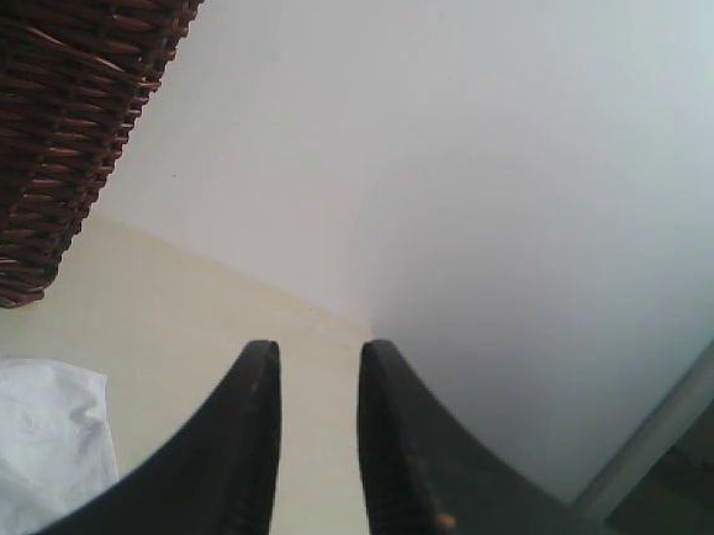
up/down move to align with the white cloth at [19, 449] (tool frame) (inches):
down by 6.9
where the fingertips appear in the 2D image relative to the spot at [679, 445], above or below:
above
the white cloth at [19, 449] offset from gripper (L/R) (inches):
left by 6.7
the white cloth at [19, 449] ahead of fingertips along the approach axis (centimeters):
18.6
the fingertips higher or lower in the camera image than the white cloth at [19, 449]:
higher
